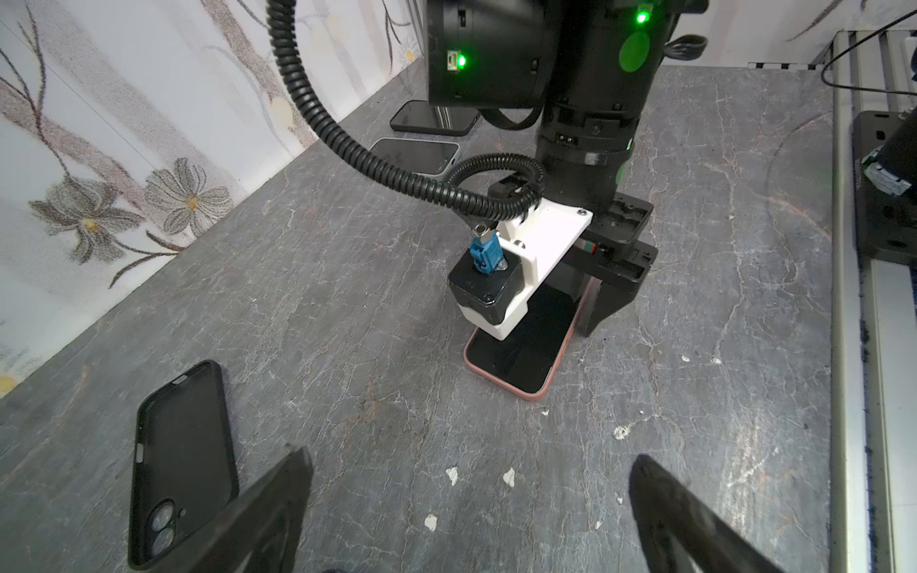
- Side of the black phone case seen at (186, 474) with respect to the end effector: left or right?
= left
- what depth is the black phone case seen at (186, 474) at
(in m) Leave out the unit.
= 0.268
- Tell me the up/down offset of the black phone case seen at (186, 474) relative to the end effector's line of sight in the wrist image. (in m) Leave out the unit. Use signs: + is up.
= -0.166
